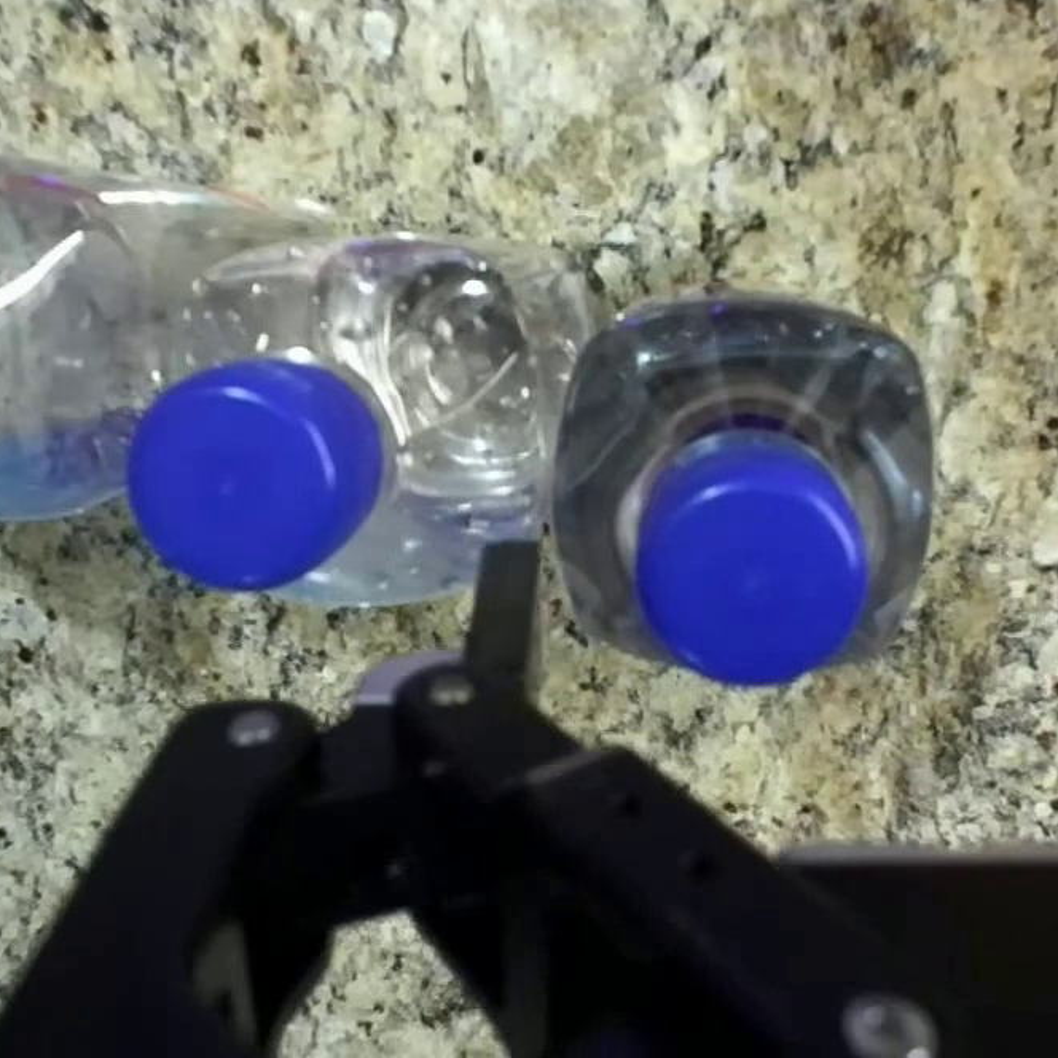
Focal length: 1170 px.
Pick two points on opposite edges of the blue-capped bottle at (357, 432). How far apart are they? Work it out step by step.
Real span ≈ 6.1 cm
Opposite edges: (339, 604), (378, 238)
Span in pixels = √((378 − 339)² + (604 − 238)²) = 368 px
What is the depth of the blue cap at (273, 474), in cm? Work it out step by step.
Real span ≈ 3.2 cm
Opposite edges: (129, 474), (383, 474)
Span in pixels = 383 − 129 = 254 px
Distance = focal length × real span ÷ span in pixels = 1170 × 3.2 ÷ 254 = 14.7 cm
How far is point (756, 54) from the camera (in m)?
0.304
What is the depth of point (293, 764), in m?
0.109
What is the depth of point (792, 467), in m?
0.146
